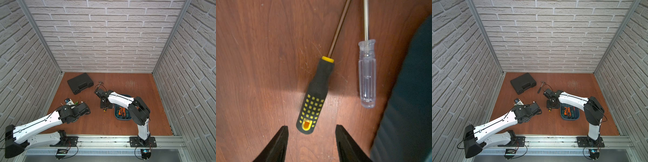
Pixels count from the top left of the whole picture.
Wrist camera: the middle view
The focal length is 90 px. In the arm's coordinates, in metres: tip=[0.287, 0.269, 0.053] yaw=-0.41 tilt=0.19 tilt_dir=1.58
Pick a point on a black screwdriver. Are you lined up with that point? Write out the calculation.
Black screwdriver: pixel (316, 95)
Spot straight below the gripper: (315, 120)
Error right in the picture: about 0.001 m
Error up in the picture: about 0.031 m
Picture right, in the arm's axes = (cos(yaw), sin(yaw)) = (cos(-0.41), sin(-0.41)) = (0.917, -0.399)
Picture up, in the arm's axes = (-sin(yaw), cos(yaw)) = (0.399, 0.917)
Move = error right * picture right + error up * picture up = 0.001 * (0.917, -0.399) + 0.031 * (0.399, 0.917) = (0.013, 0.028) m
Goal = tip + move = (0.287, 0.269) + (0.013, 0.028) = (0.300, 0.297) m
Length of the move = sqrt(0.013^2 + 0.028^2) = 0.031 m
Lined up (within 0.02 m)? 0.031 >= 0.02, so no
